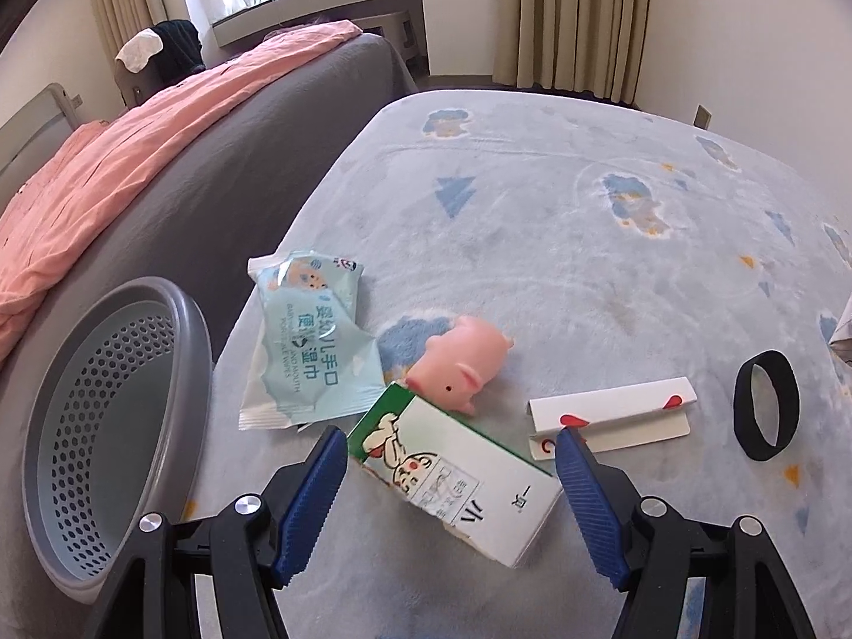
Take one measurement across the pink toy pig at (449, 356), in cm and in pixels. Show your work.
Real span ≈ 3.1 cm
Endpoints: (425, 343), (490, 379)
Span in the image = √((490 - 425)² + (379 - 343)²) = 74 px
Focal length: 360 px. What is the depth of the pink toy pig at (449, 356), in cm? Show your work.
Depth = focal length × real span / span in the image = 360 × 3.1 / 74 = 15.1 cm
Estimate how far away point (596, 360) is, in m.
0.178
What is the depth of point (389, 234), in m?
0.237
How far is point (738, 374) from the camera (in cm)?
16.2
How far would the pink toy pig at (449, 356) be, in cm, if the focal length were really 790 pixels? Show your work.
Depth = focal length × real span / span in the image = 790 × 3.1 / 74 = 33.1 cm
